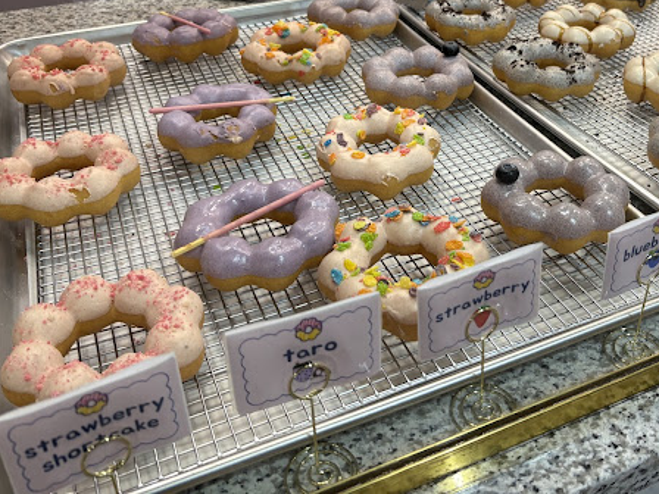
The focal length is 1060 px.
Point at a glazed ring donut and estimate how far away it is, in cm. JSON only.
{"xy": [91, 318], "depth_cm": 54.8}
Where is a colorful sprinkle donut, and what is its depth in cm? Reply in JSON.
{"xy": [396, 240], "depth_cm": 61.0}
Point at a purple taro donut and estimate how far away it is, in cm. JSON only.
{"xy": [268, 252], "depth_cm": 57.9}
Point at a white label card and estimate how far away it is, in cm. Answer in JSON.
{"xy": [300, 346], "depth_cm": 47.5}
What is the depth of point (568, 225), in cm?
60.6
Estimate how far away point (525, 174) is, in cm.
65.1
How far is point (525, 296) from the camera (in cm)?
52.3
